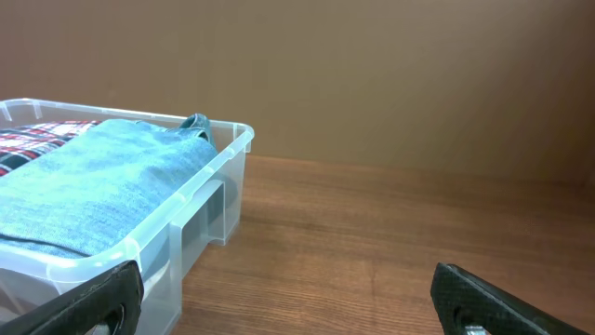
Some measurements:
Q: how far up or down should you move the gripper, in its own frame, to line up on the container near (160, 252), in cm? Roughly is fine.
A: Down 9 cm.
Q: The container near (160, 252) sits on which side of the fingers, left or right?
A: Left.
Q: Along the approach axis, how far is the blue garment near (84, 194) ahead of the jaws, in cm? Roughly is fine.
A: Approx. 16 cm.
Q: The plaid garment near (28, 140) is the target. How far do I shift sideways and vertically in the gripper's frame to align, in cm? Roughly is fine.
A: Left 33 cm, down 5 cm.
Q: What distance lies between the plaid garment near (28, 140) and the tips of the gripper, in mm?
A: Approx. 426 mm.
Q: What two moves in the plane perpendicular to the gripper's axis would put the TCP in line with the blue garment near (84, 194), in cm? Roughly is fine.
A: Left 19 cm, down 6 cm.
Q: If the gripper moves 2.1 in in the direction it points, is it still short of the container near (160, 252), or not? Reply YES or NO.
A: YES.
